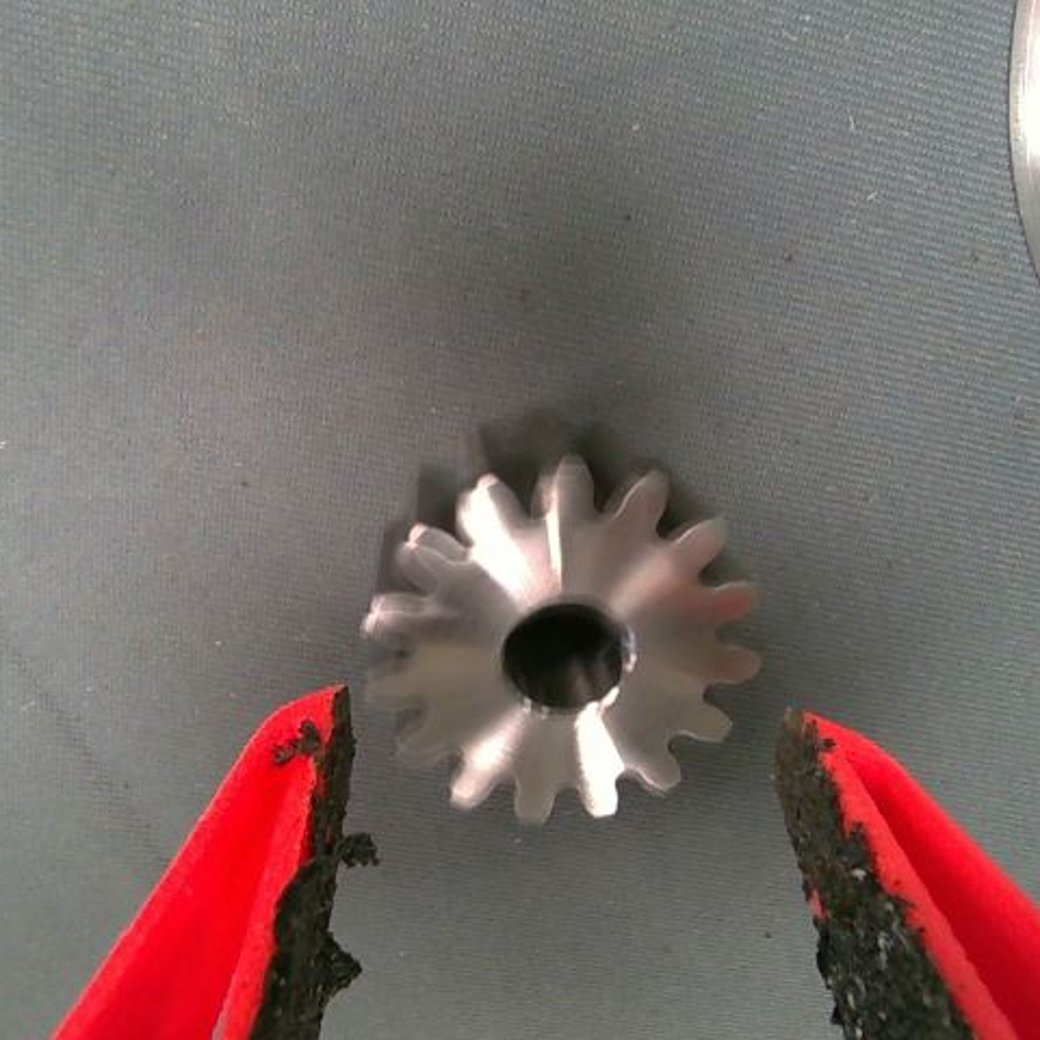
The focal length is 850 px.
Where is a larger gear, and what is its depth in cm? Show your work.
Position in the image: (562, 703)
Endpoints: (406, 730), (718, 552)
Apparent size = √((718 - 406)² + (730 - 552)²) = 359 px
Physical size ≈ 5.6 cm
Distance from the camera = focal length · physical size / apparent size = 850 · 5.6 / 359 = 13.3 cm
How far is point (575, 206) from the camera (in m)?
0.120
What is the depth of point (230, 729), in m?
0.145
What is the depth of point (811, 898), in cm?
8.8
